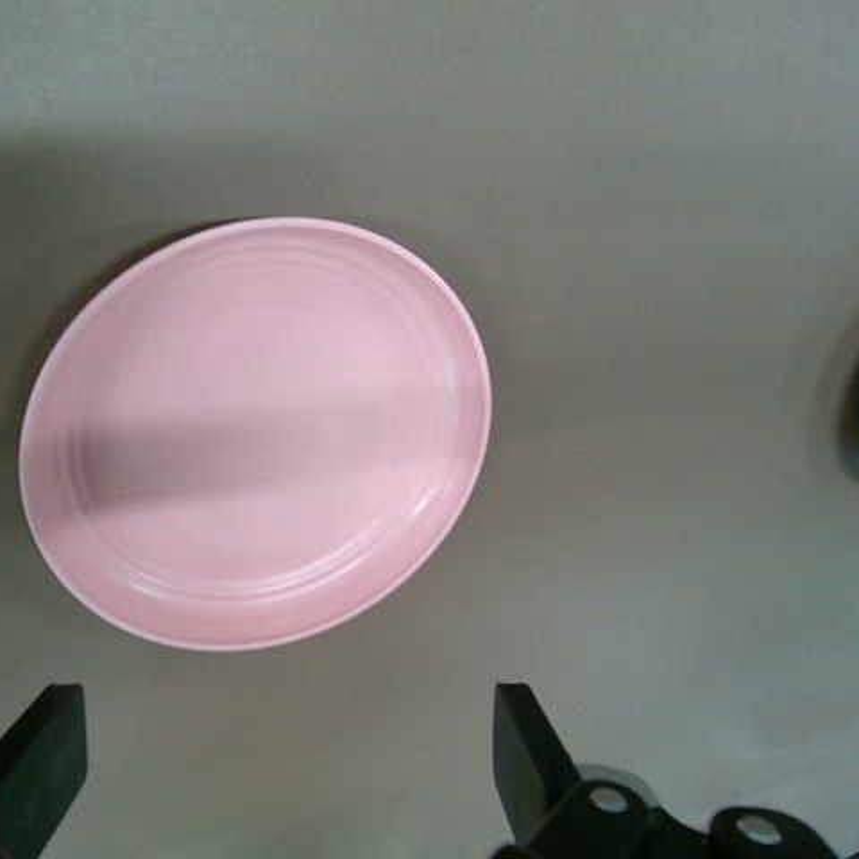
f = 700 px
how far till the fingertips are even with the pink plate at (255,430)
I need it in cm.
14.2
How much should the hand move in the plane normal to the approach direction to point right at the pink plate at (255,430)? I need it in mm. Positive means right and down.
-25, -53
